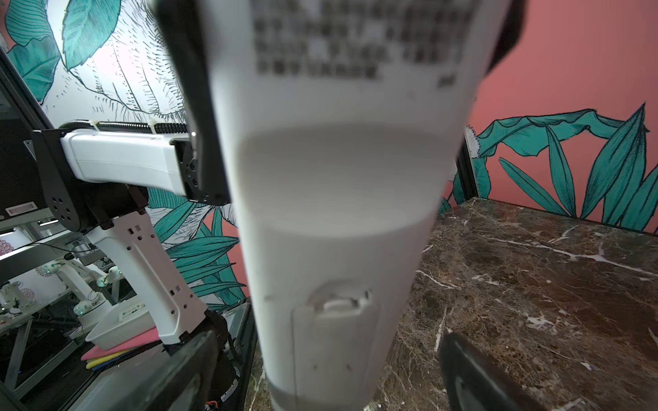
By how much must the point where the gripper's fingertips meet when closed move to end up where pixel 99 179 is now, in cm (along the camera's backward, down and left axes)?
(-17.5, -8.7, 26.4)

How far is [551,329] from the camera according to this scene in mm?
304

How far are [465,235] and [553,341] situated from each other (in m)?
0.29

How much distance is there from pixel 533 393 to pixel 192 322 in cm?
46.0

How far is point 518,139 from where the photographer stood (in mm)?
550

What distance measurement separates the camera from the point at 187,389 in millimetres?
75

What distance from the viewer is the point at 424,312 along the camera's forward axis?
412 millimetres

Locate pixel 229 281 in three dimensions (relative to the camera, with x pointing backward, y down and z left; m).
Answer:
(-0.720, 0.198, 0.301)

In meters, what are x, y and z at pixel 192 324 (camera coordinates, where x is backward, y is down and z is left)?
(-0.372, 0.168, 0.215)

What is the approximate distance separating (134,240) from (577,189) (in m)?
0.80

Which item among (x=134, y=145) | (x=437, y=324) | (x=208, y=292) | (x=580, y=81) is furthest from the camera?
(x=208, y=292)

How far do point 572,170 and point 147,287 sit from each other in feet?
2.60

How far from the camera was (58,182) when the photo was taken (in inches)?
10.55

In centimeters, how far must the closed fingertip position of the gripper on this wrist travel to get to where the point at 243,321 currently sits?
62.1

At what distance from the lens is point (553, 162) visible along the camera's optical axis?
49.5 centimetres

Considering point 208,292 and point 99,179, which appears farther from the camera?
point 208,292

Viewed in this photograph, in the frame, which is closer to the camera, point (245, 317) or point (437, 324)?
point (437, 324)

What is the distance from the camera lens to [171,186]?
23.4 centimetres

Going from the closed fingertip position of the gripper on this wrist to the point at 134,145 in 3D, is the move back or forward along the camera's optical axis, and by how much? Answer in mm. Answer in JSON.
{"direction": "forward", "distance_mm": 141}

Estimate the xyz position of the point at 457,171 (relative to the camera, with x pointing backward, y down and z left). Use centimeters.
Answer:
(-74.8, -12.6, -42.6)

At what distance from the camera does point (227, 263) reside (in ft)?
2.32

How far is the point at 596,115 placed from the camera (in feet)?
1.31

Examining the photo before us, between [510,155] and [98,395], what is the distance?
119.0 cm

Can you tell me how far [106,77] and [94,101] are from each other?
6.5 cm

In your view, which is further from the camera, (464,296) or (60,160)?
(464,296)

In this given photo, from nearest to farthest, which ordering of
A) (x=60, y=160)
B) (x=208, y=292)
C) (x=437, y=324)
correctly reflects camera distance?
(x=60, y=160), (x=437, y=324), (x=208, y=292)

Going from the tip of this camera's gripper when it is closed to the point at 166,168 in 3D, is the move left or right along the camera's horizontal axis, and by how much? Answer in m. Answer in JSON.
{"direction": "left", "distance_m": 0.158}
